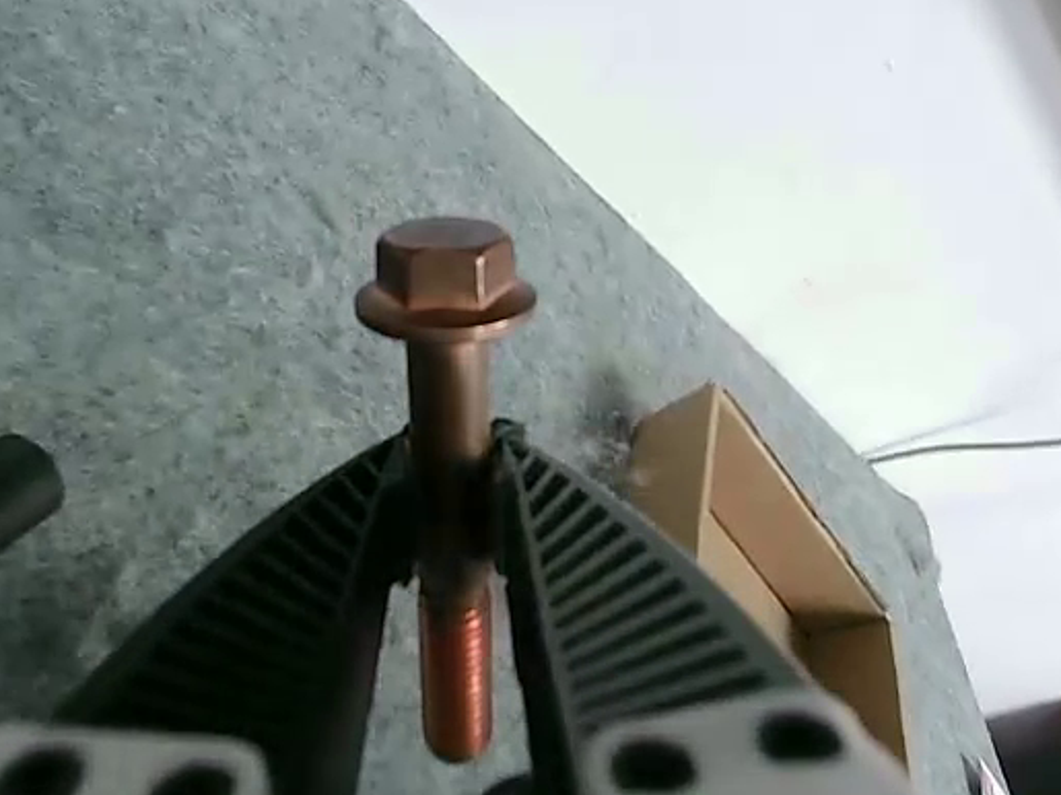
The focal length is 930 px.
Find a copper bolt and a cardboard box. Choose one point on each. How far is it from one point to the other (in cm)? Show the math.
Copper bolt: pixel (448, 291), depth ≈ 9.8 cm
Cardboard box: pixel (833, 627), depth ≈ 43.1 cm
Offset across the image ≈ 21.7 cm
Depth offset = 43.1 - 9.8 = 33.3 cm
Total distance = sqrt(offset across the image^2 + depth offset^2) = sqrt(21.7^2 + 33.3^2) = 39.7 cm
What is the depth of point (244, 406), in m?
0.227
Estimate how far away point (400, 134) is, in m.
0.352
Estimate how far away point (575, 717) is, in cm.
7.4
